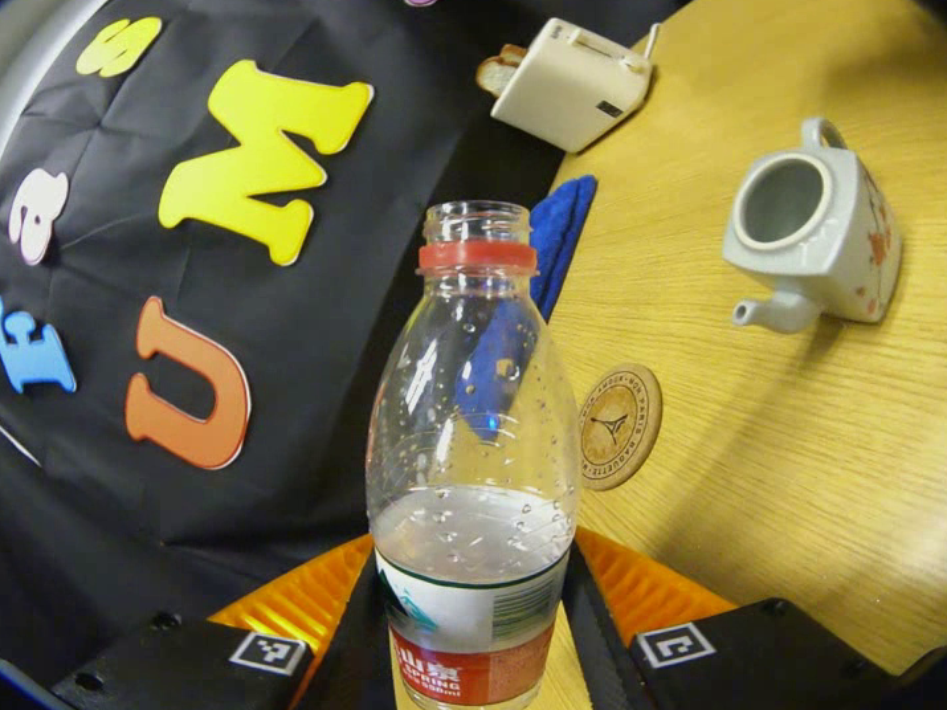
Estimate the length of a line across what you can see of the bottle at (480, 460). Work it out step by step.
True size ≈ 5.4 cm
Endpoints: (366, 460), (576, 460)
Apparent size = 576 - 366 = 210 px
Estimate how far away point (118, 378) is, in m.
0.548
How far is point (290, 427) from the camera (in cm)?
58.8
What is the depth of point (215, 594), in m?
0.519
